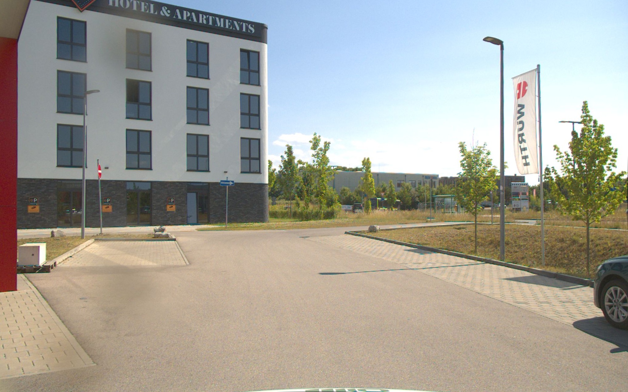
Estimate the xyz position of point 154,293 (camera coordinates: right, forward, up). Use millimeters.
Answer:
(-2726, 8770, -1592)

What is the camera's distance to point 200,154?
37.9m

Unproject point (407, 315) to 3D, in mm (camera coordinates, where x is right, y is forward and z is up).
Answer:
(1201, 7225, -1604)

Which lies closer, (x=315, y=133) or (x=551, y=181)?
(x=551, y=181)

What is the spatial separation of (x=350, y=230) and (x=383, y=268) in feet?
53.4

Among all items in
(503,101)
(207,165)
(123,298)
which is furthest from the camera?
(207,165)

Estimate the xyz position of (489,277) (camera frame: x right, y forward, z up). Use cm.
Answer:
(371, 1152, -176)

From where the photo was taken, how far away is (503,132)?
14.9 meters

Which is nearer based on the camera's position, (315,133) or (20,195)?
(20,195)

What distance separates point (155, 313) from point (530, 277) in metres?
8.02

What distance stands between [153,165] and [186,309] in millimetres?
29866

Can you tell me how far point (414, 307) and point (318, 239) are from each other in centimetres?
1616

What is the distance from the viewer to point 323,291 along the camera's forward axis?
30.3ft

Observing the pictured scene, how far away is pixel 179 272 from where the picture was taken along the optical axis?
37.6 ft

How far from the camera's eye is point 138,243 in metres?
20.4

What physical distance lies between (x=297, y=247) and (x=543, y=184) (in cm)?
973

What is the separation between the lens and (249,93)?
1565 inches

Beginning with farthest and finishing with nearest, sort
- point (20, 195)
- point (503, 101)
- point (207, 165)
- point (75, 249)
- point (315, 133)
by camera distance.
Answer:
point (315, 133) > point (207, 165) > point (75, 249) > point (503, 101) > point (20, 195)

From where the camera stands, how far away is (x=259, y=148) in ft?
132

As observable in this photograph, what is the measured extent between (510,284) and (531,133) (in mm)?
11880

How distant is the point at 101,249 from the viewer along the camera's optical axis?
1730 cm

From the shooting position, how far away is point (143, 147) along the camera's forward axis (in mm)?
35646
